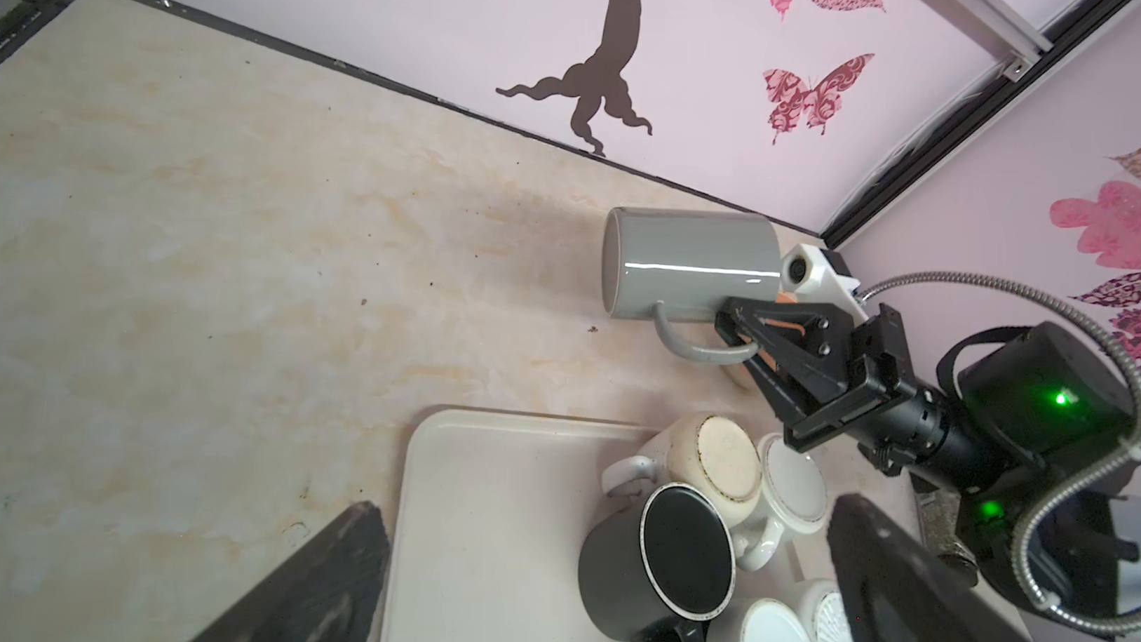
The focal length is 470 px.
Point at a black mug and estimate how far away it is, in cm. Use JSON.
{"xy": [656, 558], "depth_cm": 31.1}
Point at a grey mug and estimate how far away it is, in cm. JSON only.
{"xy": [679, 257], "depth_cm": 30.6}
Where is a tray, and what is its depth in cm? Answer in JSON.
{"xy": [487, 629], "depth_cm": 32.4}
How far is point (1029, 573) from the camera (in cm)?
27.4
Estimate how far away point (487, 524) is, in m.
0.361
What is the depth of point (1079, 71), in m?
0.701
